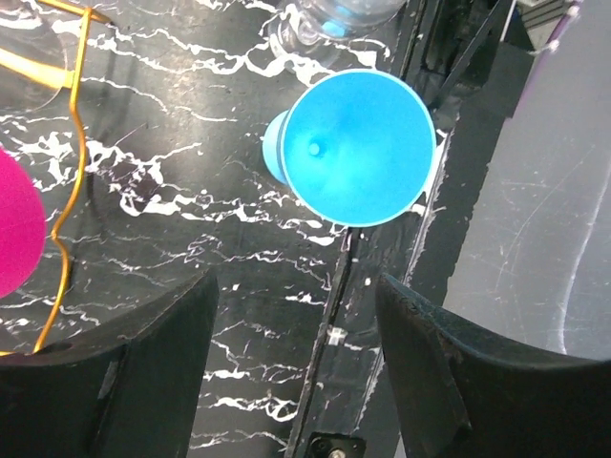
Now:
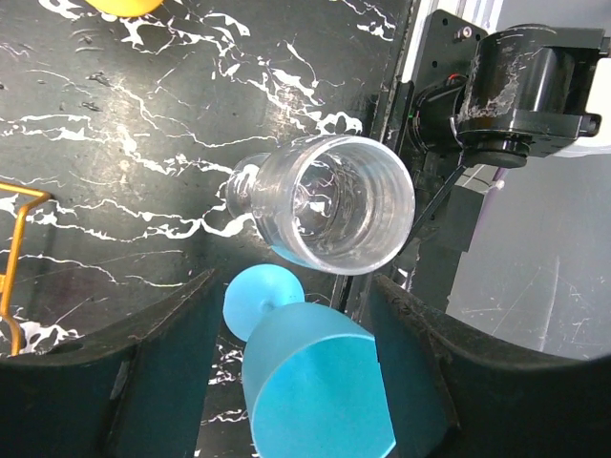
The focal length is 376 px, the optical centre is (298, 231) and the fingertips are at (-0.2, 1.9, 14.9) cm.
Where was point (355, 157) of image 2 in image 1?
out of view
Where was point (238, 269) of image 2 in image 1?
[277, 110]
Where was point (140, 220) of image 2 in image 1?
[189, 53]
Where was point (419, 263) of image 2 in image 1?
[459, 124]
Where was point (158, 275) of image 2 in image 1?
[204, 108]
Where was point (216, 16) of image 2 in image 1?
out of view
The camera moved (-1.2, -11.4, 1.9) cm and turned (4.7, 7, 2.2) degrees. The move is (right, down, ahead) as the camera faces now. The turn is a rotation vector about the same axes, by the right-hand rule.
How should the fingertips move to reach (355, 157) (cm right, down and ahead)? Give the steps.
Match in image 1: out of view, so can't triangulate
Depth by eye ≈ 17.9 cm
Right of the camera = (x − centre x) × depth / focal length = (355 − 298) × 17.9 / 376 = 2.7 cm
Down from the camera = (y − centre y) × depth / focal length = (157 − 231) × 17.9 / 376 = -3.5 cm
Offset = (right, down, depth) − fingertips = (2.7, -3.5, 17.9) − (-0.2, 1.9, 14.9) = (2.9, -5.4, 3.0) cm
Between the fingers? no
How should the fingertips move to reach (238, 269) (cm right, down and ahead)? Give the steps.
Match in image 1: (277, 110)
Lens distortion: small
Corrected for the turn = (277, 110) rotated by (-4.7, -7, -2.2) degrees = (227, 143)
Parallax in y = 143 − 269 = -126 px
Pixels from centre = 143 − 231 = -88 px
Depth = (focal length × move down − pixels from centre × move ahead) / parallax = (376 × (-11.4) − (-88) × 1.9) / (-126) = (-4286.4 − (-167.2)) / (-126) = -4119.2 / (-126) = 32.7 cm
Right of the camera = (x − centre x) × depth / focal length = (238 − 298) × 32.7 / 376 = -5.2 cm
Down from the camera = (y − centre y) × depth / focal length = (269 − 231) × 32.7 / 376 = 3.3 cm
Offset = (right, down, depth) − fingertips = (-5.2, 3.3, 32.7) − (-0.2, 1.9, 14.9) = (-5.0, 1.4, 17.8) cm
Between the fingers? no
